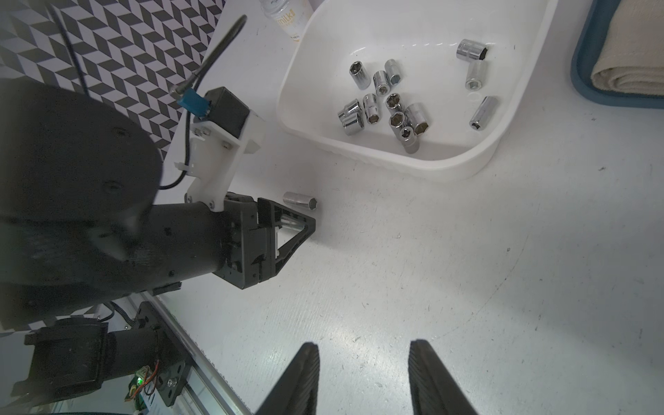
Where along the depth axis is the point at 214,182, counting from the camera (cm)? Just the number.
18.1
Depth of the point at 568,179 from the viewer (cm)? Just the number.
17.8
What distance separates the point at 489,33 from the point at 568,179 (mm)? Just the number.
143
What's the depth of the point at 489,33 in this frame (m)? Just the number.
0.218
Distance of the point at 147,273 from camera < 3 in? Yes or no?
No
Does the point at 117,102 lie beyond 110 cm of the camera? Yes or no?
No
